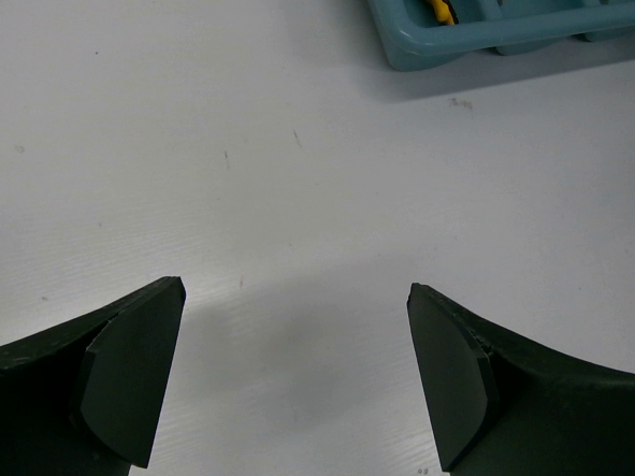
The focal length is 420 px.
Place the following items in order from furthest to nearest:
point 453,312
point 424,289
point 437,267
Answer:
1. point 437,267
2. point 424,289
3. point 453,312

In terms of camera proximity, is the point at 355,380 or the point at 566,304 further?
the point at 566,304

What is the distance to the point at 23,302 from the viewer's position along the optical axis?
291 mm

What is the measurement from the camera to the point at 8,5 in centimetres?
33.1

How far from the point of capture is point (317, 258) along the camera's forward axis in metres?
0.351

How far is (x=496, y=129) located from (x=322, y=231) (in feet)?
0.705

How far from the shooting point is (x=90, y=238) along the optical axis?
12.24 inches

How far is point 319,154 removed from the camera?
1.218 ft

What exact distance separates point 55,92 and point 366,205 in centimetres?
26.7

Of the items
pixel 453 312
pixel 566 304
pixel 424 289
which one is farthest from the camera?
pixel 566 304

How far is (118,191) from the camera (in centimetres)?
32.3

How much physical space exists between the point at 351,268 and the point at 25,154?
268mm

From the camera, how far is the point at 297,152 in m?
0.366

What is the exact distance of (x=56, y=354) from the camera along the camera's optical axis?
0.251 ft

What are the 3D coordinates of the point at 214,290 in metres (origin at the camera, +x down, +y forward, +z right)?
(0.041, 0.325, -0.080)

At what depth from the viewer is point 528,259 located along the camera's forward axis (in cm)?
40.3

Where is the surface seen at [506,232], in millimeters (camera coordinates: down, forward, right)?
(-5, 403, 180)

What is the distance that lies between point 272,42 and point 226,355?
0.902ft

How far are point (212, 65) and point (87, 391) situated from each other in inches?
13.19

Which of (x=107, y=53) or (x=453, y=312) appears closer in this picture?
(x=453, y=312)

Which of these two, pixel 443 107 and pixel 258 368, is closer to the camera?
pixel 258 368

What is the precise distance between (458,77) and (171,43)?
0.902 feet

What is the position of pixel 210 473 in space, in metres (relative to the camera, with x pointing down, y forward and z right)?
(0.170, 0.298, -0.078)
